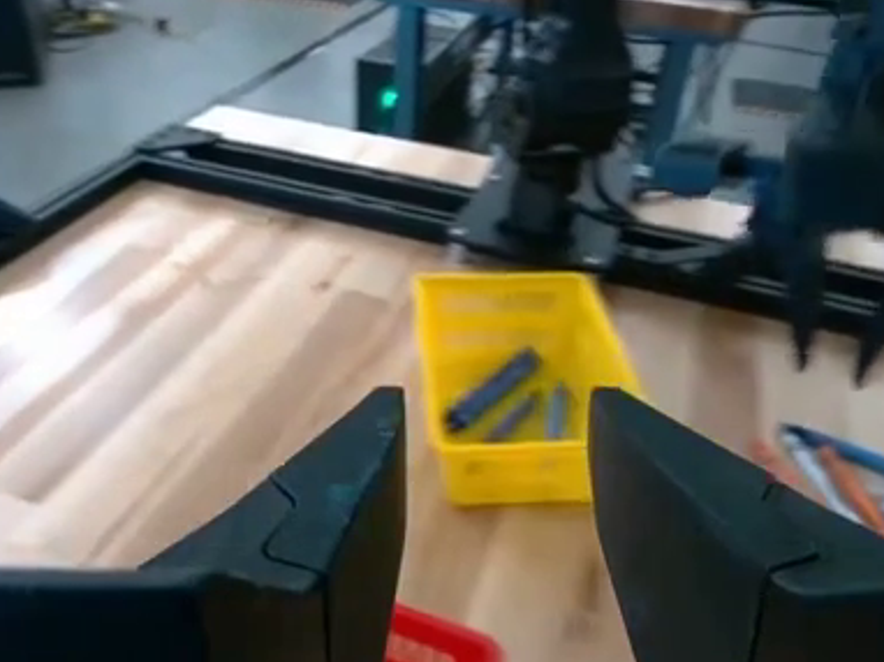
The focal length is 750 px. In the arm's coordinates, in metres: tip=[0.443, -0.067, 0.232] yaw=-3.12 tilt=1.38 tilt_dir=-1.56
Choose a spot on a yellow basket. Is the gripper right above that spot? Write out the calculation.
Yellow basket: pixel (519, 385)
Spot straight below the gripper: below the picture
Offset right in the picture ~ 0.053 m
Offset up in the picture ~ 0.294 m
Picture right, in the arm's axes = (cos(yaw), sin(yaw)) = (cos(-3.12), sin(-3.12)) = (-1.000, -0.022)
Picture up, in the arm's axes = (-sin(yaw), cos(yaw)) = (0.022, -1.000)
Move = offset right * picture right + offset up * picture up = 0.053 * (-1.000, -0.022) + 0.294 * (0.022, -1.000) = (-0.047, -0.295) m
Goal = tip + move = (0.443, -0.067) + (-0.047, -0.295) = (0.396, -0.362) m
Distance to move = sqrt((-0.047)**2 + (-0.295)**2) = 0.299 m
Lined up (within 0.02 m)? 0.299 >= 0.02, so no
